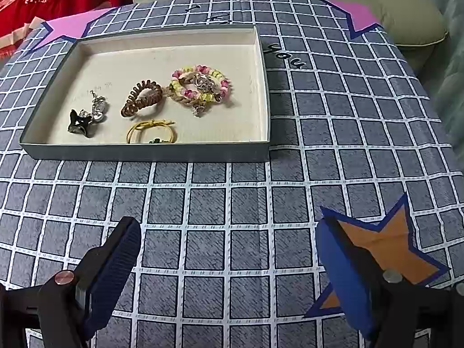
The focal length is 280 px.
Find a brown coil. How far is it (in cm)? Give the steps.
Location: (153, 98)
Endpoints: (124, 104), (160, 87)
Size in the image = sqrt((160 - 124)**2 + (104 - 87)**2) = 40 px
Actual size ~ 5.0 cm
Distance from the camera = focal length * actual size / size in the image = 280 * 5.0 / 40 = 35.0 cm
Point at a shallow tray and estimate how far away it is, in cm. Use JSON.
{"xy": [233, 131], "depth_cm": 30.9}
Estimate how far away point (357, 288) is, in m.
0.067
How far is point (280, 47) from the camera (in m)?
0.401
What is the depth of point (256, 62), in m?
0.374
